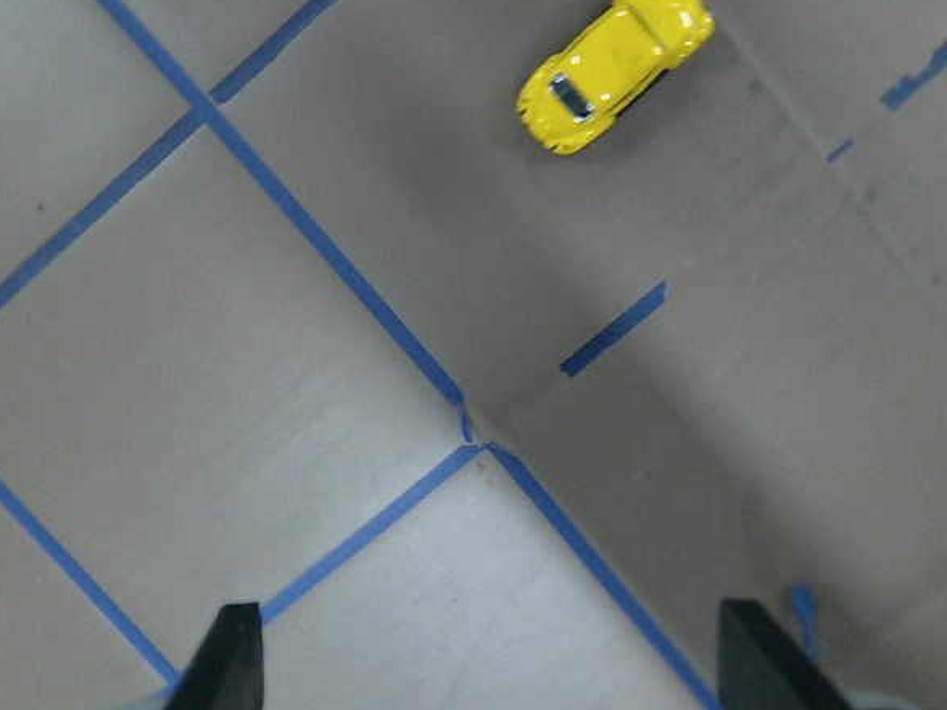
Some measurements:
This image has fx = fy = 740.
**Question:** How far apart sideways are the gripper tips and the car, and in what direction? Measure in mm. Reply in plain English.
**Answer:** The lateral shift required before the jaws line up with the car is 80 mm to the right.

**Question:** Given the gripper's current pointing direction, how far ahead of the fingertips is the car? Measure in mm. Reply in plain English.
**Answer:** Only counting the approach direction, the car is forward of the fingertip plane by 236 mm.

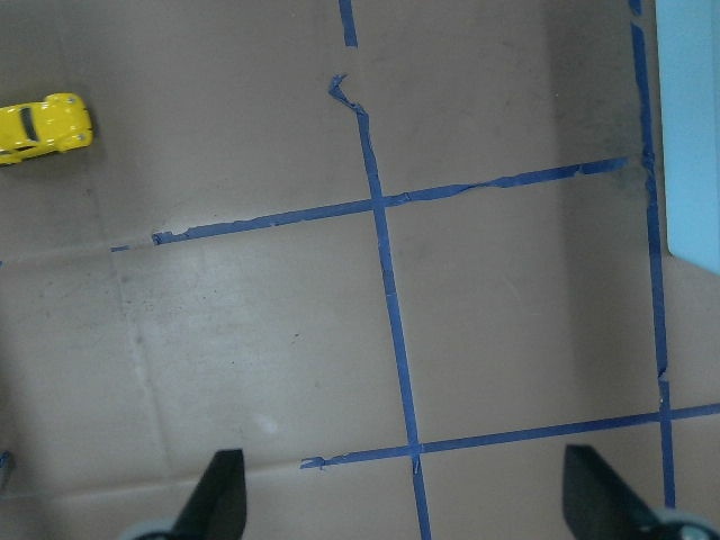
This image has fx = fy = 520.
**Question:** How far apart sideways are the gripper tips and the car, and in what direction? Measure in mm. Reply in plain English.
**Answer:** The lateral shift required before the jaws line up with the car is 285 mm to the left.

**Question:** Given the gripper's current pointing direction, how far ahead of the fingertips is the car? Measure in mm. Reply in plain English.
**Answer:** Only counting the approach direction, the car is forward of the fingertip plane by 295 mm.

